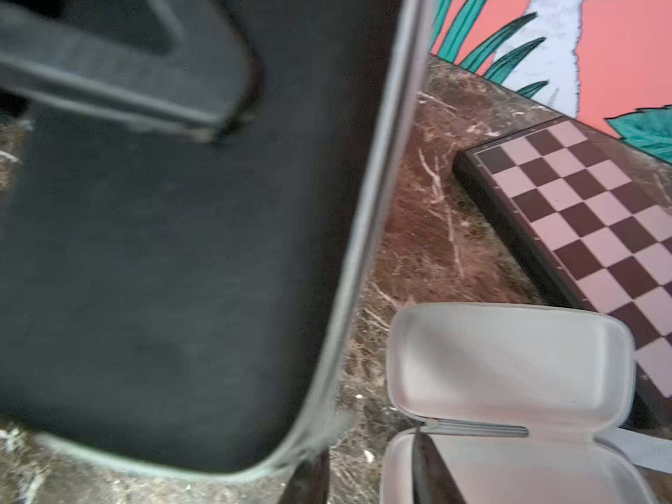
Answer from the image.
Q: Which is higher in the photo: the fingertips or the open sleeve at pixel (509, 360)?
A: In the photo, the open sleeve at pixel (509, 360) appears higher than the fingertips.
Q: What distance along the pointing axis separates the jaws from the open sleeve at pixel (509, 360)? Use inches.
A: I'd say 4.6 inches.
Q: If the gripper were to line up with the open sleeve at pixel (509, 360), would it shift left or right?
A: That's right.
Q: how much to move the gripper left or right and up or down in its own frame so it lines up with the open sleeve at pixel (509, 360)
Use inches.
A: Move 4.2 inches right and 2.6 inches down.
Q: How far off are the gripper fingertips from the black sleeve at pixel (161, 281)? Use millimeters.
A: About 75 millimeters.
